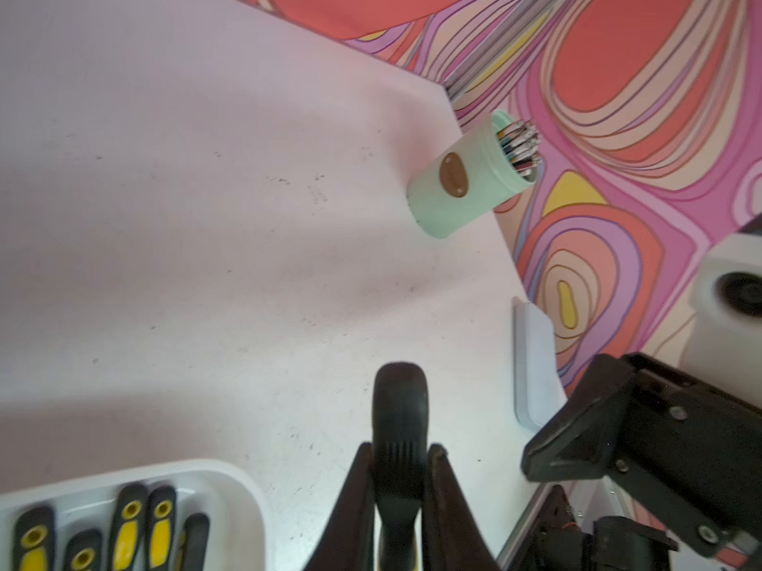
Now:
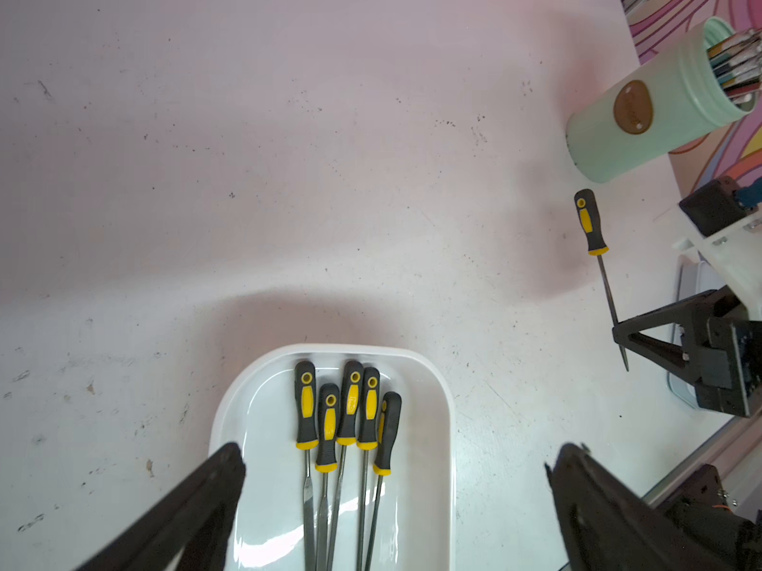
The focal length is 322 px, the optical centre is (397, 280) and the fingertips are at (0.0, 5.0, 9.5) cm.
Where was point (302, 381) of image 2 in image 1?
[25, 544]
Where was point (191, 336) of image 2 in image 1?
out of view
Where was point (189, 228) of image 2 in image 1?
out of view
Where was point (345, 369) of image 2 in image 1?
[119, 499]
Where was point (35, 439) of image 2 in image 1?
out of view
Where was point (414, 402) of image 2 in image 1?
[231, 519]
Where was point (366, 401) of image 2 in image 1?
[152, 539]
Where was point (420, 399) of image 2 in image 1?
[236, 516]
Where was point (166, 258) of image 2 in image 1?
out of view
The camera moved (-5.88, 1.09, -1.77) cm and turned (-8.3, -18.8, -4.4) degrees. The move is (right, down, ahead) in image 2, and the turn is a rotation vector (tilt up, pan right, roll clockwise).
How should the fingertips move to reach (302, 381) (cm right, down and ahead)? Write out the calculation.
In image 1: (25, 544)
Lens distortion: small
Without the rotation = (25, 544) rotated by (8.3, 18.8, 4.4) degrees = (215, 408)
Parallax in x = 215 - 302 = -87 px
Pixels from centre = 215 - 397 = -182 px
Depth = (focal length * move right - pixels from centre * move ahead) / parallax = (322 * (-5.88) - (-182) * (-1.77)) / (-87) = (-1893.36 - 322.14) / (-87) = -2215.5 / (-87) = 25.5 cm
Right of the camera ≈ -7.4 cm
Down from the camera ≈ 7.5 cm
From the fingertips = (right, down, depth) - fingertips = (-7.4, 7.5, 25.5) - (0.0, 5.0, 9.5) = (-7.4, 2.5, 16.0) cm
Between the fingers? no
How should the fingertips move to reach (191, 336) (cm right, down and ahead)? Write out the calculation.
In image 1: out of view, so can't triangulate
Depth by eye ≈ 24.1 cm
Right of the camera ≈ -15.5 cm
Down from the camera ≈ 4.0 cm
From the fingertips = (right, down, depth) - fingertips = (-15.5, 4.0, 24.1) - (0.0, 5.0, 9.5) = (-15.5, -1.0, 14.6) cm
Between the fingers? no
